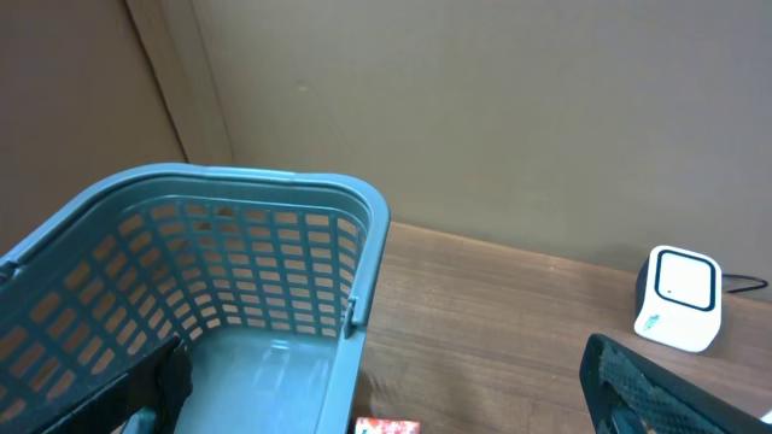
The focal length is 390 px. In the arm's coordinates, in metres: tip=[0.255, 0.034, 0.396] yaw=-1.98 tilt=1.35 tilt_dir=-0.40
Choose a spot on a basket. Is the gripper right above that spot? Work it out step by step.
Basket: pixel (208, 263)
Spot straight below the gripper: below the picture
Offset right in the picture: about -0.219 m
Offset up in the picture: about 0.279 m
Picture right, in the arm's axes = (cos(yaw), sin(yaw)) = (cos(-1.98), sin(-1.98)) = (-0.398, -0.917)
Picture up, in the arm's axes = (-sin(yaw), cos(yaw)) = (0.917, -0.398)
Move = offset right * picture right + offset up * picture up = -0.219 * (-0.398, -0.917) + 0.279 * (0.917, -0.398) = (0.343, 0.090) m
Target = tip + move = (0.255, 0.034) + (0.343, 0.090) = (0.598, 0.124) m
Distance to move = sqrt(0.343^2 + 0.090^2) = 0.355 m
Lined up (within 0.02 m)? 0.355 >= 0.02, so no
